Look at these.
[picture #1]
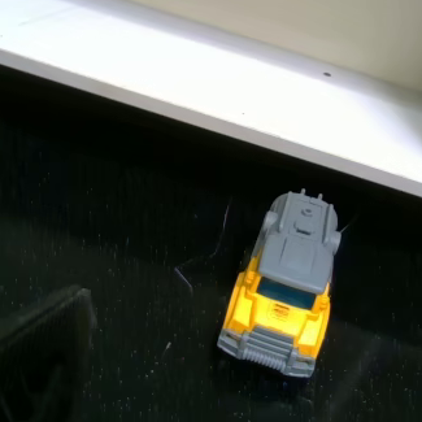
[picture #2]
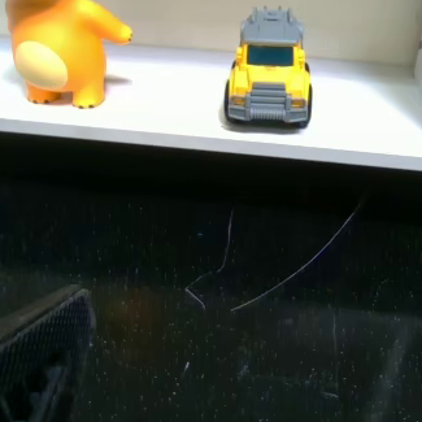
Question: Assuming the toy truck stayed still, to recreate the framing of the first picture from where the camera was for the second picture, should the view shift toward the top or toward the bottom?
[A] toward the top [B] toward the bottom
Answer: [A]

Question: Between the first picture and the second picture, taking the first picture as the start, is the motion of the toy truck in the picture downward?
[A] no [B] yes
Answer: [A]

